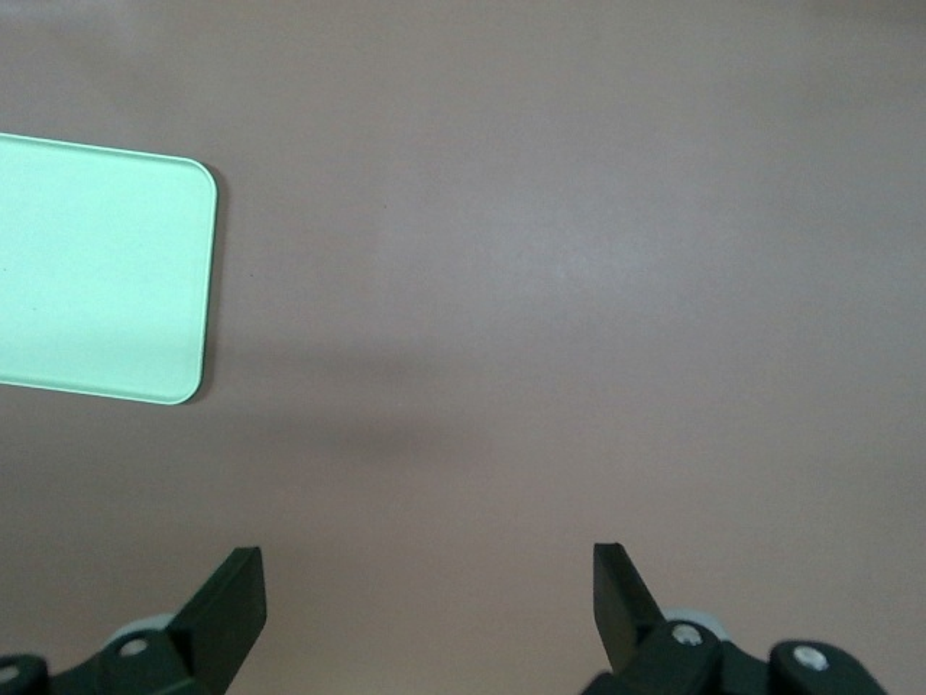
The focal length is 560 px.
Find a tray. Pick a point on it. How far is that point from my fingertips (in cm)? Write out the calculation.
Where the fingertips would meet: at (429, 553), depth ≈ 16.4 cm
Tray: at (107, 230), depth ≈ 59.9 cm
Forward = object depth − fingertip depth = 59.9 − 16.4 = 43.5 cm
Right of the fingertips ≈ -37.6 cm
Down from the fingertips ≈ -18.8 cm
Distance = √(forward² + right² + down²) = √(43.5² + (-37.6)² + (-18.8)²) = 60.5 cm
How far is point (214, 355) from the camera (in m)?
0.614
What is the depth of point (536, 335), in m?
0.609
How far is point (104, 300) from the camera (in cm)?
60.6
